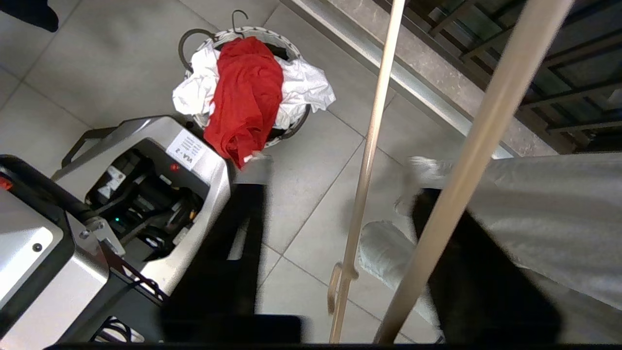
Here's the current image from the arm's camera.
need width of the red garment at pixel [247, 94]
Answer:
7.7 inches
Measure the laundry basket at pixel [273, 39] to the red garment at pixel [247, 94], straight line.
Answer:
8.1 inches
What is the maximum extent of the red garment at pixel [247, 94]?
Answer:
15.1 inches
